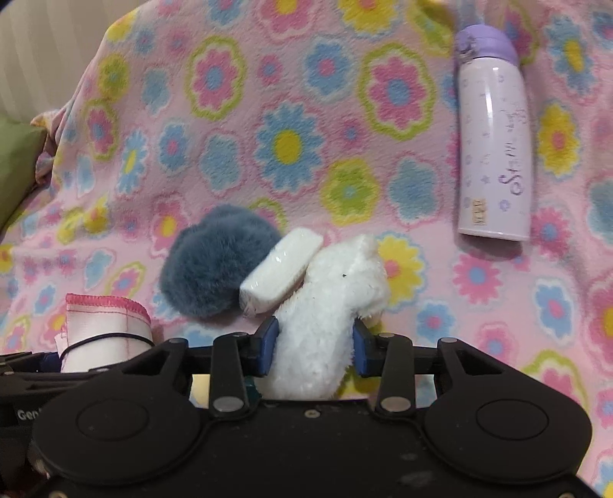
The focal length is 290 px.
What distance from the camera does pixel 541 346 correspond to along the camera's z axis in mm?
137

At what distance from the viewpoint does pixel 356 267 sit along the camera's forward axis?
0.454 feet

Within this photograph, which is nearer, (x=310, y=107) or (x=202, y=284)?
(x=202, y=284)

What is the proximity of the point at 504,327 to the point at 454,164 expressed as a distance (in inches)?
5.52

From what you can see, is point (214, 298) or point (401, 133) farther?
point (401, 133)

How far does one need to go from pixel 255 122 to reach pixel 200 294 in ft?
0.51

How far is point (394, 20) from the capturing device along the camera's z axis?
0.17 metres

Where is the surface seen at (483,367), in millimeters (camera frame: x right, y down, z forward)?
(53, 35, 72)

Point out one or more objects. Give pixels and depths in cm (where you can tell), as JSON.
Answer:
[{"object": "lilac bottle", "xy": [494, 134], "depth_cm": 17.0}, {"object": "green cushion", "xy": [15, 165]}, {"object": "grey-blue fluffy scrunchie", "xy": [218, 261], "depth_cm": 17.0}, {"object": "small white wrapped packet", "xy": [282, 270], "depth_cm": 15.3}, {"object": "white plush toy", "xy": [330, 299], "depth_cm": 12.4}]

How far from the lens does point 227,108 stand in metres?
0.23

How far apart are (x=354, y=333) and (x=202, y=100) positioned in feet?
0.80

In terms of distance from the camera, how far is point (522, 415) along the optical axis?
4.3cm

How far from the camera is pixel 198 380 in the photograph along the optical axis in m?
0.14

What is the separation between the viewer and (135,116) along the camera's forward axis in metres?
0.25

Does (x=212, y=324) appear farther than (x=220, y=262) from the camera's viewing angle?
Yes

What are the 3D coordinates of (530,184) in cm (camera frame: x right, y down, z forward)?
(16.7, -5.3, 16.8)

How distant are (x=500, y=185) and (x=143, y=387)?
8.91 inches

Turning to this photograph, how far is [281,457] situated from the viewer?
42 millimetres
